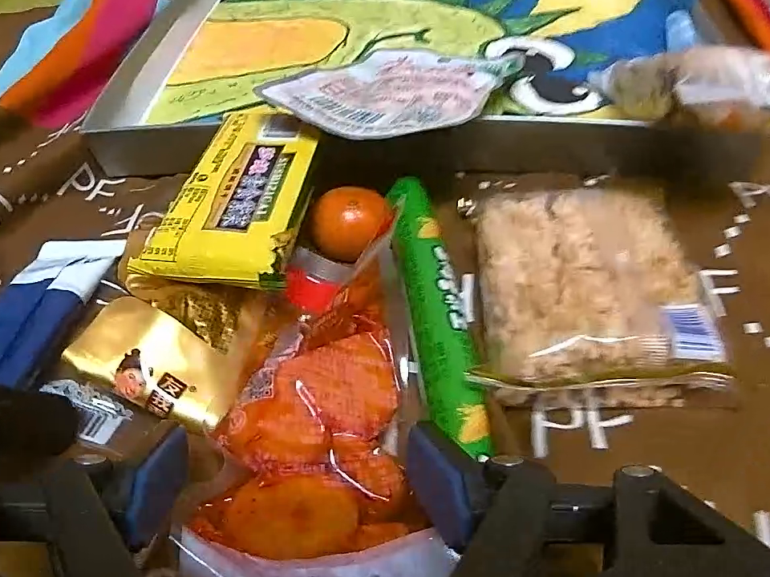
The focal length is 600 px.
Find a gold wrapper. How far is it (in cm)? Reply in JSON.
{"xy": [135, 352], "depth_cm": 18.5}
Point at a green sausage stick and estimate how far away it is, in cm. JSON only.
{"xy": [443, 340], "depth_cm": 18.2}
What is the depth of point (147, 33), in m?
0.365
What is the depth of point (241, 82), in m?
0.361
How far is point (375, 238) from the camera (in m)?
0.224
